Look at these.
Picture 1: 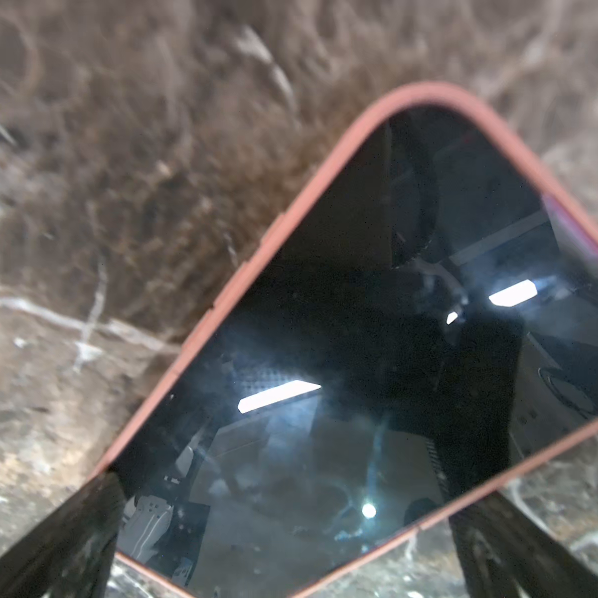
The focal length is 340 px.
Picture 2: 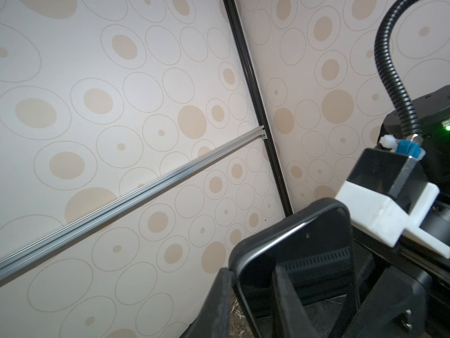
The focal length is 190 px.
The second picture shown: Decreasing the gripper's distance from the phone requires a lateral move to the right.
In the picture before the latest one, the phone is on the right.
